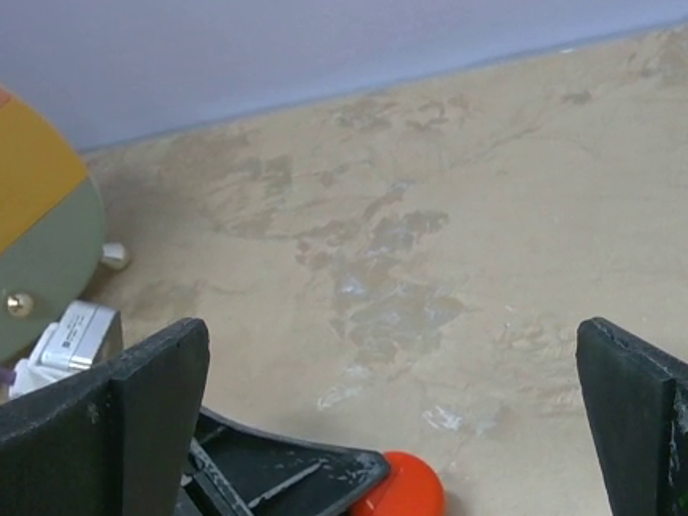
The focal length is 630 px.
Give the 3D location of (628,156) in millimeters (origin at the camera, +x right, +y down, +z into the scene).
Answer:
(205, -73, 434)

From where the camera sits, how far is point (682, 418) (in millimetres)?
91

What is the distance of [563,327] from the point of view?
0.372 m

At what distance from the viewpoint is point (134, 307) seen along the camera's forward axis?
21.76 inches

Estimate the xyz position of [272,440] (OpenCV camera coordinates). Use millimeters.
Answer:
(-34, 87, 299)

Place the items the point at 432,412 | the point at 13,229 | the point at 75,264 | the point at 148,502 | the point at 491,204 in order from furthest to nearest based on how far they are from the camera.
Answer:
the point at 75,264 > the point at 13,229 > the point at 491,204 > the point at 432,412 > the point at 148,502

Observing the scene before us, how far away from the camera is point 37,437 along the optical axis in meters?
0.084

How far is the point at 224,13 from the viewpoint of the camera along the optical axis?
62.5 cm

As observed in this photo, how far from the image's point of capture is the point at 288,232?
53.2 cm

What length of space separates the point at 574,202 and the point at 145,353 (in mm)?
371

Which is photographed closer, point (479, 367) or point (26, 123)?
point (479, 367)

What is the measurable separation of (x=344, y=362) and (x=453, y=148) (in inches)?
8.14

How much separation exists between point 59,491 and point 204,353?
64 millimetres

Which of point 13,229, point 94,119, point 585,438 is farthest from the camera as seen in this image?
point 94,119

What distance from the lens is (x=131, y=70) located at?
70.9 centimetres

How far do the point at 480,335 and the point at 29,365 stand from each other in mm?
250

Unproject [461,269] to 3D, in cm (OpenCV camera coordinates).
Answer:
(8.3, 0.8, 43.2)

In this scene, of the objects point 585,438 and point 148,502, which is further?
point 585,438

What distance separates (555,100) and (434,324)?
8.87 inches

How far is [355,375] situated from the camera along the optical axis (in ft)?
1.358

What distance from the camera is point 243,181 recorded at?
60.5 centimetres

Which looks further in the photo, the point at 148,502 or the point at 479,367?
the point at 479,367

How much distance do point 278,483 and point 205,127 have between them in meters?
0.497
